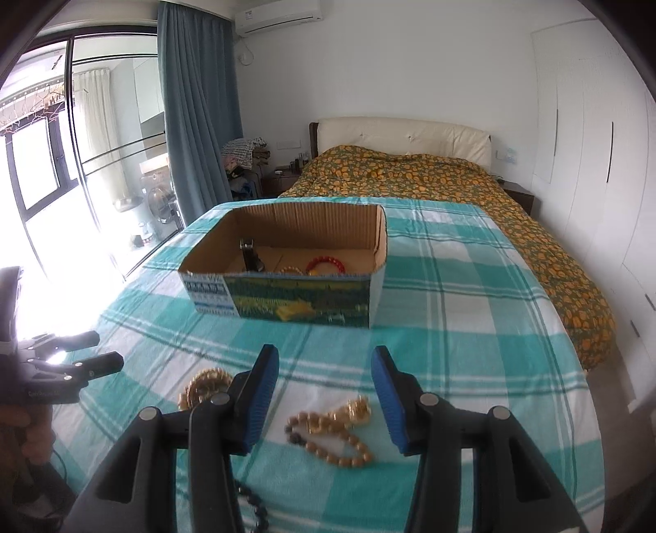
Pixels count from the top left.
> What's the distance to pixel (449, 347) from the camera position?
roughly 27.8 centimeters
> Check whether the camera can see a watch. Reply YES or NO.
YES
